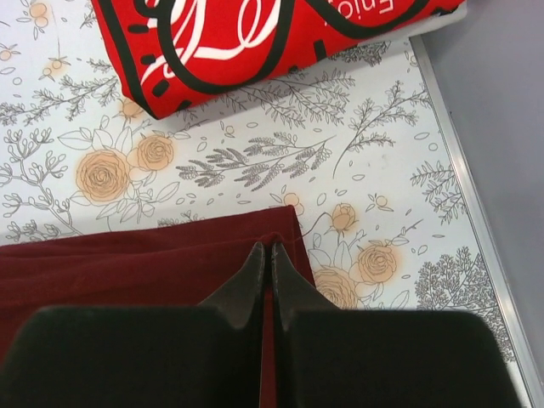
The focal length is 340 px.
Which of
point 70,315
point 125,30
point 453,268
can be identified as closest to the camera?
point 70,315

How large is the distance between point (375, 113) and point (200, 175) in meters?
0.13

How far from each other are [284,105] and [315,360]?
0.752 ft

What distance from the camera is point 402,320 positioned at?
33 millimetres

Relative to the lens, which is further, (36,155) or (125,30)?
(36,155)

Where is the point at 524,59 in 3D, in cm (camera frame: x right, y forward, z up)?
(15.4, 20.2, 9.0)

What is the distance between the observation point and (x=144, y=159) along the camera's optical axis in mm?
239

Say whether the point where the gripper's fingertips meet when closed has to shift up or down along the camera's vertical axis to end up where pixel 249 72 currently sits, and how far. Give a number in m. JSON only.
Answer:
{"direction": "up", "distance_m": 0.100}

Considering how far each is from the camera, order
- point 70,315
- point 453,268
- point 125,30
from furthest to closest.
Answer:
1. point 453,268
2. point 125,30
3. point 70,315

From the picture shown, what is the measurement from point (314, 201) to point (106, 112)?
0.17 metres

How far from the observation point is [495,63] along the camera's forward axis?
22.1 centimetres

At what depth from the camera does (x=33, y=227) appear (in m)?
0.23

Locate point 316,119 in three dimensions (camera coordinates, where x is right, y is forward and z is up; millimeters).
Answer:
(32, 241, 64)

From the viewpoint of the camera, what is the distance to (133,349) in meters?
0.03

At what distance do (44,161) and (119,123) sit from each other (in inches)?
2.38

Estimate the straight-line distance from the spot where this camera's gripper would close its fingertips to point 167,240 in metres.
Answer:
0.10

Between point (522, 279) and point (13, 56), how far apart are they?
408 mm

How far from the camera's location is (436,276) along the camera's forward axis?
0.23 m

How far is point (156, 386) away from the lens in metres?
0.03

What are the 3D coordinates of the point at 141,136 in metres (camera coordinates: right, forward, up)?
(-0.095, 0.241, 0.052)

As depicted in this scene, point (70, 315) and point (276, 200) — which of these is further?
point (276, 200)

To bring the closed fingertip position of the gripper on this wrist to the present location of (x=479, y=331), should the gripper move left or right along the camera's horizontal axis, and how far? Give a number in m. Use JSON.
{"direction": "right", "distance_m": 0.022}

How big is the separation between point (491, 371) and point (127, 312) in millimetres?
36

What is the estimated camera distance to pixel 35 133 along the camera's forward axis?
0.794 feet

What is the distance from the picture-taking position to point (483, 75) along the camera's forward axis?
0.764 feet

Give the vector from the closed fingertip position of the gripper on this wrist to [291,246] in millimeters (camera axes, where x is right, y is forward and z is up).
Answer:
(14, 73, -6)
